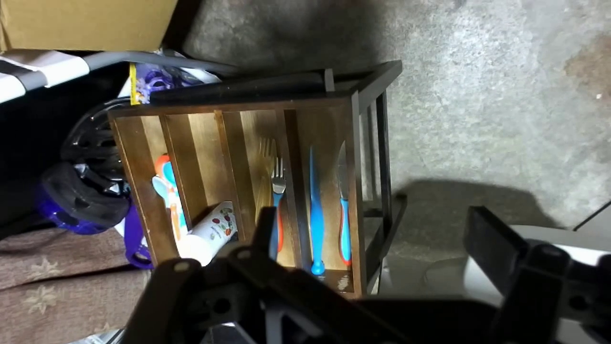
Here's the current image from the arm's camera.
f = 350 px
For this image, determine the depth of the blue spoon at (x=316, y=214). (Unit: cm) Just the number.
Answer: 41
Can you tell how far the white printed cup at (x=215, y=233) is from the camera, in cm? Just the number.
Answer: 41
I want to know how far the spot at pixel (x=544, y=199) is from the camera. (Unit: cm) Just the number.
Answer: 101
